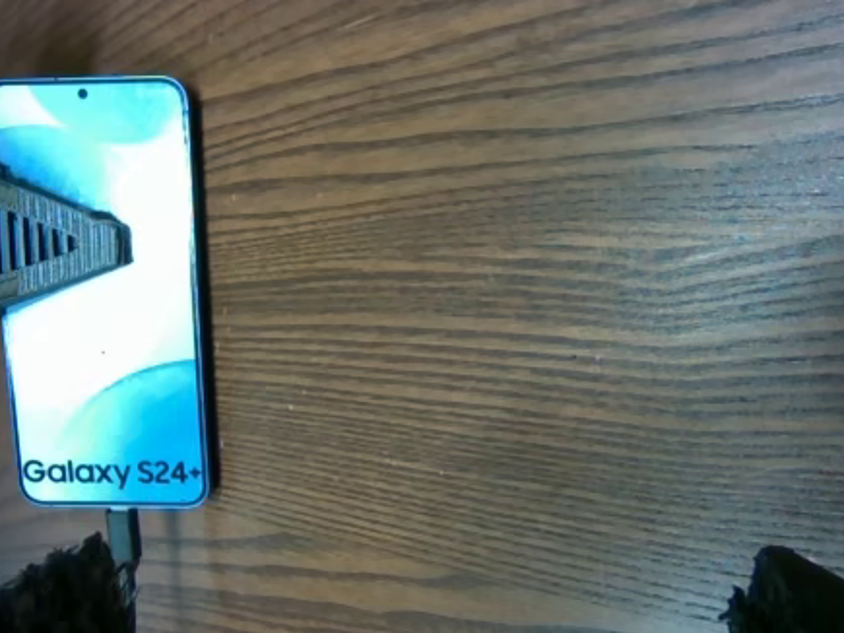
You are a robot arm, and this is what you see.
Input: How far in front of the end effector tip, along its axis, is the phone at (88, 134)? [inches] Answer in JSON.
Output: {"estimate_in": 6.5}
